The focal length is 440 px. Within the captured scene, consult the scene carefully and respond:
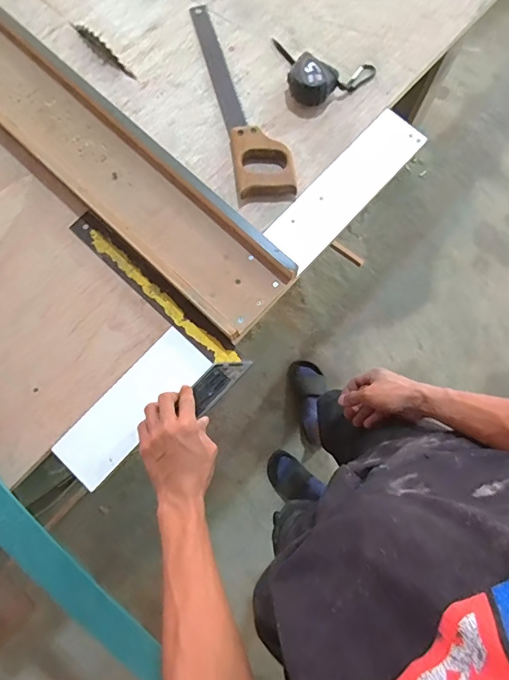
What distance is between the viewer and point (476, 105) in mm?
1663

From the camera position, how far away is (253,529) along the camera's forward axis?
1.34 meters

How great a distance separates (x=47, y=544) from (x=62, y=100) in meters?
0.67

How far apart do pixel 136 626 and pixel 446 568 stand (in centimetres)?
52.9

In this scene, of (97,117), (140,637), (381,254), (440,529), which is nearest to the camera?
(440,529)

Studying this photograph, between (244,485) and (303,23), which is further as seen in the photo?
(244,485)

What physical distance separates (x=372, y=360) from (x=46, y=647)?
4.390 ft

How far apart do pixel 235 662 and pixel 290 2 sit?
3.122 ft

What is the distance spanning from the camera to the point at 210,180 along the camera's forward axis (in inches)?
27.23

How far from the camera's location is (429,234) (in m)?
1.50

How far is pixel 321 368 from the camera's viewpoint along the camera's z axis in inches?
55.66

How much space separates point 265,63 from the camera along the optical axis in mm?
730

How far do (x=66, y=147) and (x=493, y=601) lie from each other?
0.75 meters

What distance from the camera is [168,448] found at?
0.52 meters

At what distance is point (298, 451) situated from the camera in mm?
1383

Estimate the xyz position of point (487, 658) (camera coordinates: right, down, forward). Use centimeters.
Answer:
(11.5, 15.8, 21.7)

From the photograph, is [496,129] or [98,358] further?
[496,129]

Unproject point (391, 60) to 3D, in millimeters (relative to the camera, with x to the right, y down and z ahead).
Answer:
(229, -464, 733)

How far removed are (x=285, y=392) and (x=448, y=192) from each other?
0.93 m

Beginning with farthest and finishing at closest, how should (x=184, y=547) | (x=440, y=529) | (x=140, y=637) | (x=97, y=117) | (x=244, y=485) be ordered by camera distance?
(x=244, y=485), (x=97, y=117), (x=140, y=637), (x=184, y=547), (x=440, y=529)

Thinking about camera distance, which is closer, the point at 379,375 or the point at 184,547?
the point at 184,547

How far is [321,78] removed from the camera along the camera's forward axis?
0.67 meters

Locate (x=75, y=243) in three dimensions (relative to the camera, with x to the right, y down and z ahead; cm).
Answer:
(-27.0, -14.5, 66.1)
